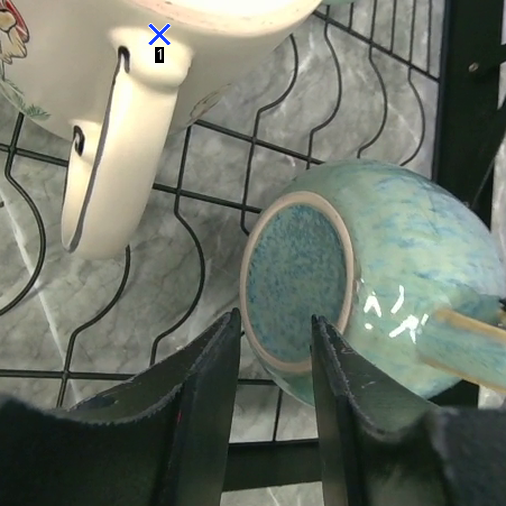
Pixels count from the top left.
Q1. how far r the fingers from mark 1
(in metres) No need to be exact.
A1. 0.09 m

